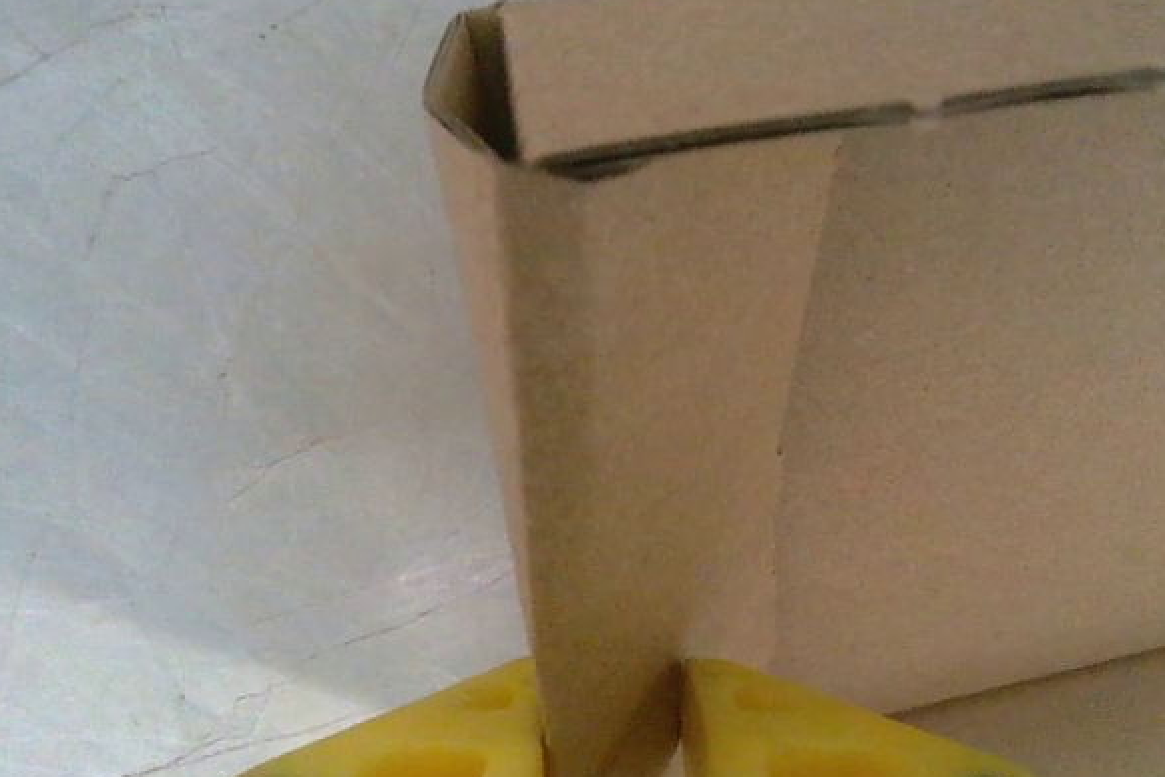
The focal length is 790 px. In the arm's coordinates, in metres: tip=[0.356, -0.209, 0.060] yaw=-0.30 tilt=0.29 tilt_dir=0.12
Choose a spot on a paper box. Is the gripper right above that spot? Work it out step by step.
Paper box: pixel (988, 425)
Spot straight below the gripper: (626, 703)
Error right in the picture ≈ 0.066 m
Error up in the picture ≈ 0.019 m
Picture right, in the arm's axes = (cos(yaw), sin(yaw)) = (cos(-0.30), sin(-0.30)) = (0.955, -0.296)
Picture up, in the arm's axes = (-sin(yaw), cos(yaw)) = (0.296, 0.955)
Move = error right · picture right + error up · picture up = 0.066 · (0.955, -0.296) + 0.019 · (0.296, 0.955) = (0.069, -0.001) m
Goal = tip + move = (0.356, -0.209) + (0.069, -0.001) = (0.425, -0.210) m
Distance to move = √(0.069² + (-0.001)²) = 0.069 m
Lined up (within 0.02 m)? 0.069 ≥ 0.02, so no
